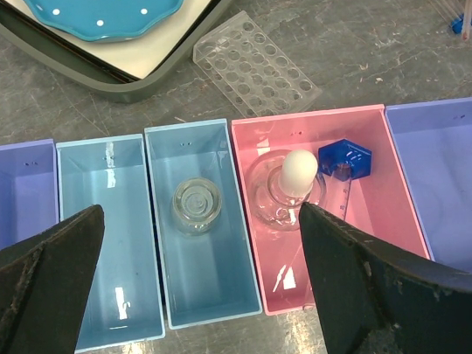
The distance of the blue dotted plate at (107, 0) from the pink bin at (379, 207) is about 36 centimetres.
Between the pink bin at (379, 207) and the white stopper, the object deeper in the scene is the pink bin.
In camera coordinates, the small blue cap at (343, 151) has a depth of 34 centimetres.
